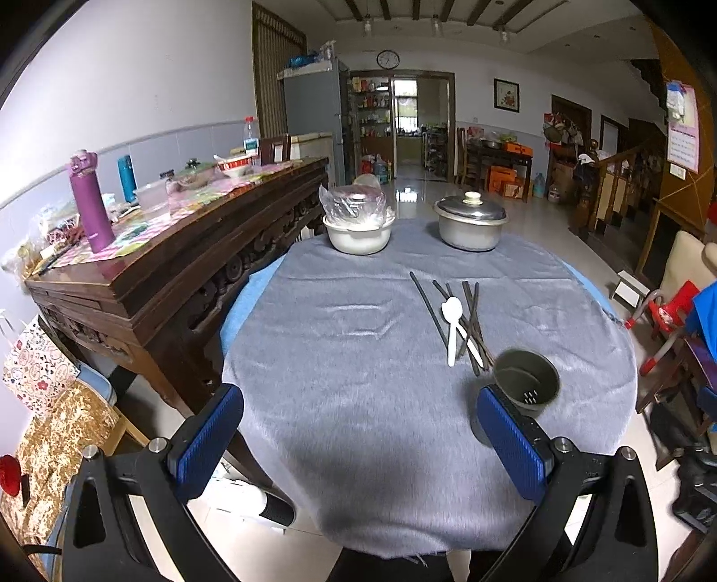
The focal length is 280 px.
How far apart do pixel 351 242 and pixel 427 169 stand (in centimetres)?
479.8

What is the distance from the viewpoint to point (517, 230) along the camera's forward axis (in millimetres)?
2443

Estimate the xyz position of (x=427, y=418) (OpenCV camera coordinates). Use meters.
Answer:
(0.089, 0.142, 0.324)

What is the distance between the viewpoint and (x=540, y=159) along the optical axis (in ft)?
11.77

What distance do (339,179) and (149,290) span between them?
2.82 metres

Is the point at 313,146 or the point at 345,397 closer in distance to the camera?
the point at 345,397

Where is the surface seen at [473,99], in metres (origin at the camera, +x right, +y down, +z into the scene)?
(1.956, -3.505, 3.344)

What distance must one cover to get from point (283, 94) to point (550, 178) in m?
4.50

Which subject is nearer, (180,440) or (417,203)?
(180,440)

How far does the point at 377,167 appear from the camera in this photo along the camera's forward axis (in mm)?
4118

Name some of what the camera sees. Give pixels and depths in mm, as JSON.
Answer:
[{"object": "dark utensil cup", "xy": [529, 385], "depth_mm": 259}, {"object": "grey tablecloth", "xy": [340, 358], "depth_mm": 427}, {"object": "white spoon", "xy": [452, 322], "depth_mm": 469}]

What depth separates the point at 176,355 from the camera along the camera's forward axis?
0.37 meters

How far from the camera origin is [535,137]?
340.1 centimetres

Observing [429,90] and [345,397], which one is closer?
[345,397]

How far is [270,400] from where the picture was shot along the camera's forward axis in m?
0.37

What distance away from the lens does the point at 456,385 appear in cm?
36.1

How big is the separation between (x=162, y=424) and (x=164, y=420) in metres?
0.03

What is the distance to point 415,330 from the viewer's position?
0.47 meters
